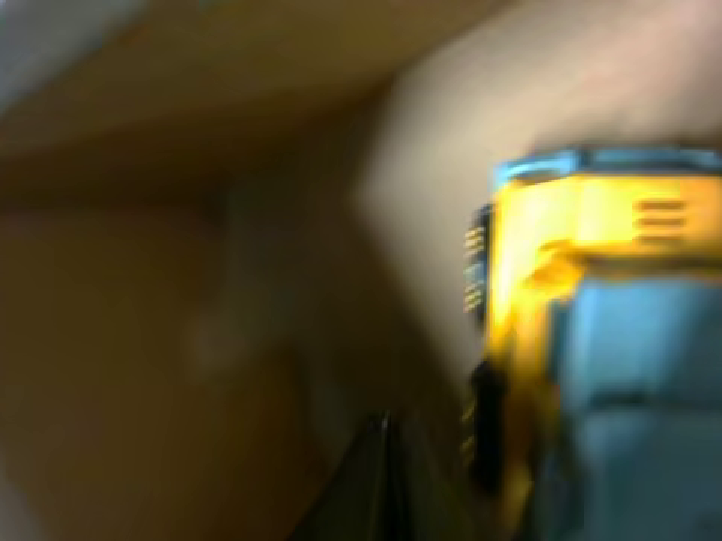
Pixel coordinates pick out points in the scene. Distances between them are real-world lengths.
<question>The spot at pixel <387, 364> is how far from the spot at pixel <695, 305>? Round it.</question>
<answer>about 4 inches</answer>
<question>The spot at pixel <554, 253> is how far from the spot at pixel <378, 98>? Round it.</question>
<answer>about 3 inches</answer>
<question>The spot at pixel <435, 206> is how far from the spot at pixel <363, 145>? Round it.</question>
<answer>about 1 inch</answer>
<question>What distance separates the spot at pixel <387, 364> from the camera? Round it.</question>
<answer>about 6 inches</answer>
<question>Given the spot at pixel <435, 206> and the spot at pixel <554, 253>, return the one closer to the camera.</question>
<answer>the spot at pixel <554, 253></answer>
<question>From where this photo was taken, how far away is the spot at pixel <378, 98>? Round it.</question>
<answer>about 5 inches</answer>
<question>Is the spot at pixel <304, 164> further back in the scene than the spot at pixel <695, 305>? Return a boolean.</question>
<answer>true</answer>
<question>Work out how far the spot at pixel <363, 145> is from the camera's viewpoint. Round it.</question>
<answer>about 5 inches</answer>
